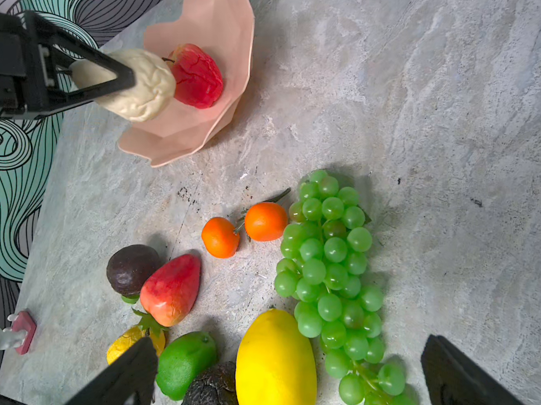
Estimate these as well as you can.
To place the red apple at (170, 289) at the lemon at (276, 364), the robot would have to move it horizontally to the right in the image.
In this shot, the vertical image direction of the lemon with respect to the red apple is down.
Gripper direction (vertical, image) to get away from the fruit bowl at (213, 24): down.
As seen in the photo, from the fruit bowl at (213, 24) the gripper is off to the right.
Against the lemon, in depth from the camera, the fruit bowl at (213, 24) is farther.
